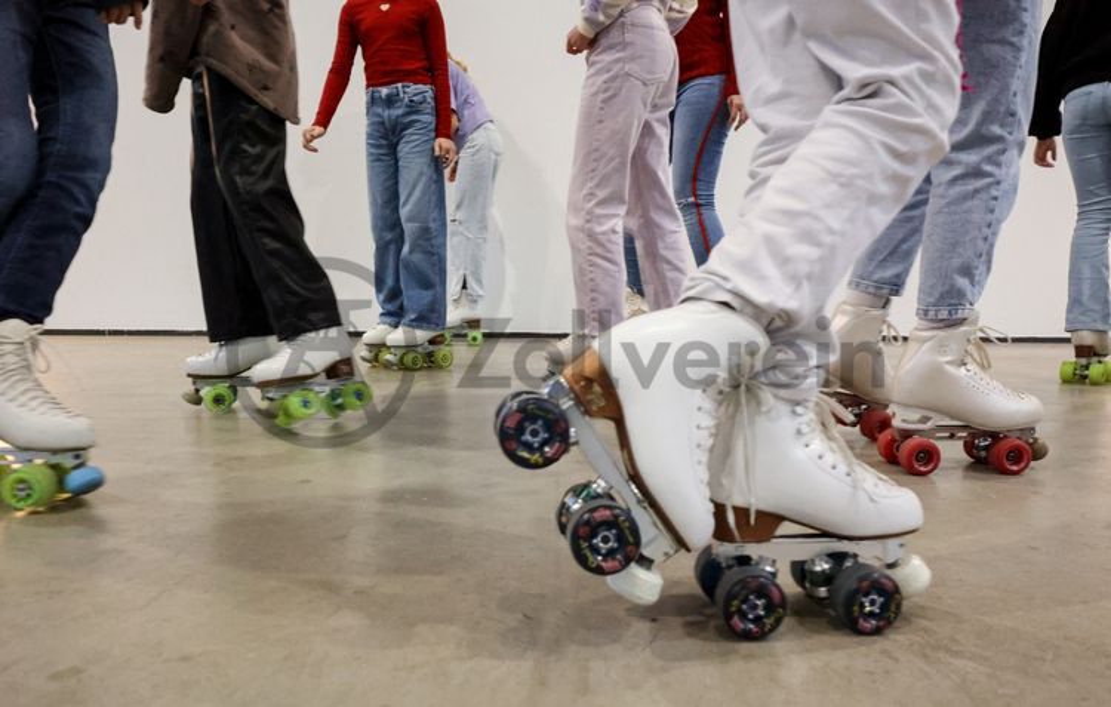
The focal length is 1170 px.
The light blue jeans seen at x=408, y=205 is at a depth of 4.17 meters.
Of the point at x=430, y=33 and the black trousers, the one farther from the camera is the point at x=430, y=33.
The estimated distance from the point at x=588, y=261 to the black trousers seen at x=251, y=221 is 0.85 meters.
